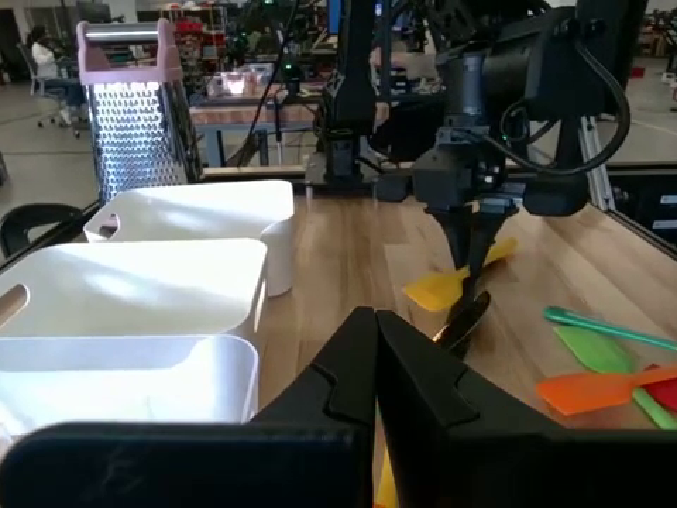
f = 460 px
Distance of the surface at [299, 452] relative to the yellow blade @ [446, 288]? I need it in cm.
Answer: I get 41.5 cm.
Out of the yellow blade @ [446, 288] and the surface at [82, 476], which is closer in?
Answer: That's the surface at [82, 476].
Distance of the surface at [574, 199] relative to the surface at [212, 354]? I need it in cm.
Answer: Straight line: 29.6 cm.
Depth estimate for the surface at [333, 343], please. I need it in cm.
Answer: Approximately 8.6 cm.
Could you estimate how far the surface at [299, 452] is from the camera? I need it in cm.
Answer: The depth is 3.4 cm.
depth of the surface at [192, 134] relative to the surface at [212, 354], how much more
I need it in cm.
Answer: It's 38.1 cm deeper.
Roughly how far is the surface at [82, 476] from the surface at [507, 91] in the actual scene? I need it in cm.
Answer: Roughly 38.3 cm in a straight line.
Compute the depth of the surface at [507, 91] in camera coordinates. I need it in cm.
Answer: 35.6 cm from the camera.
